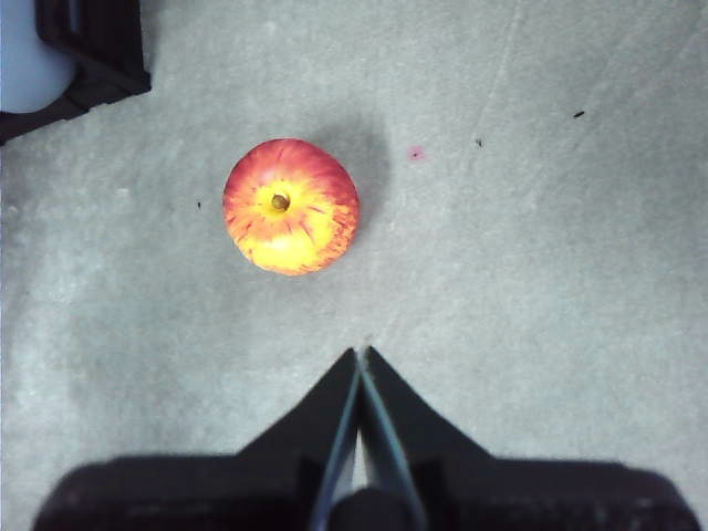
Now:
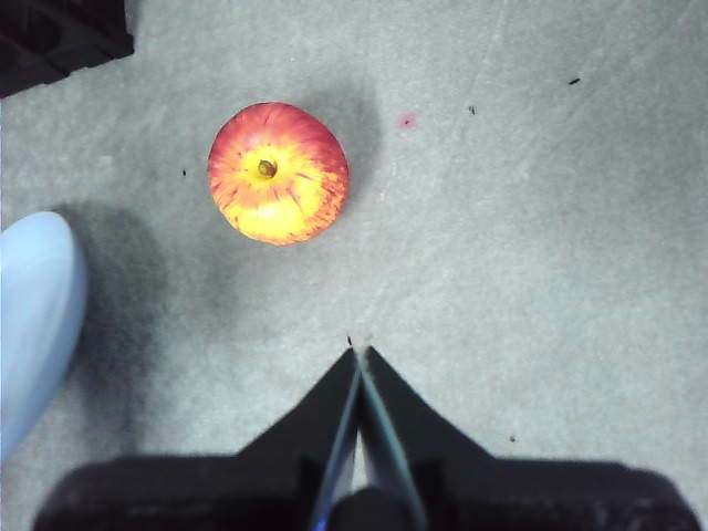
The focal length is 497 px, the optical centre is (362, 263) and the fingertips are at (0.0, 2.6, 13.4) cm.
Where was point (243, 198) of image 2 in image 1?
[257, 231]
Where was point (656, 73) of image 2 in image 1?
[659, 106]
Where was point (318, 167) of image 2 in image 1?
[329, 200]
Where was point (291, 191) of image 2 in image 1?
[303, 224]
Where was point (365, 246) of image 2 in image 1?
[376, 275]
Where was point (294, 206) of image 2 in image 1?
[307, 238]
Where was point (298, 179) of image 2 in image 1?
[310, 213]
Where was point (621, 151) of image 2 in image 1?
[627, 181]
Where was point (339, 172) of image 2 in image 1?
[349, 204]
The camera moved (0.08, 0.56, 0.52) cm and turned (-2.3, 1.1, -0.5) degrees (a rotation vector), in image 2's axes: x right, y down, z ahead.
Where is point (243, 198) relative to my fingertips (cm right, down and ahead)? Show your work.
In image 1: (257, 231)
Lens distortion: small
Without the rotation = (257, 231) rotated by (2.3, -1.1, 0.5) degrees = (247, 210)
Parallax in y = 210 − 198 = 12 px
Pixels from centre = 210 − 263 = -53 px
Depth = (focal length × move down − pixels from centre × move ahead) / parallax = (497 × 0.56 − (-53) × 0.52) / 12 = (278.32 − (-27.56)) / 12 = 305.88 / 12 = 25.5 cm
Right of the camera = (x − centre x) × depth / focal length = (243 − 362) × 25.5 / 497 = -6.1 cm
Down from the camera = (y − centre y) × depth / focal length = (198 − 263) × 25.5 / 497 = -3.3 cm
From the fingertips = (right, down, depth) − fingertips = (-6.1, -3.3, 25.5) − (0.0, 2.6, 13.4) = (-6.1, -5.9, 12.1) cm
Would the fingertips close on that exact spot? no
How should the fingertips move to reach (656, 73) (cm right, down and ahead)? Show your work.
In image 1: (659, 106)
Lens distortion: small
Without the rotation = (659, 106) rotated by (2.3, -1.1, 0.5) degrees = (652, 88)
Parallax in y = 88 − 73 = 15 px
Pixels from centre = 88 − 263 = -175 px
Depth = (focal length × move down − pixels from centre × move ahead) / parallax = (497 × 0.56 − (-175) × 0.52) / 15 = (278.32 − (-91)) / 15 = 369.32 / 15 = 24.6 cm
Right of the camera ≈ 14.4 cm
Down from the camera ≈ -9.4 cm
From the fingertips = (right, down, depth) − fingertips = (14.4, -9.4, 24.6) − (0.0, 2.6, 13.4) = (14.4, -12.0, 11.2) cm
Would the fingertips close on that exact spot? no
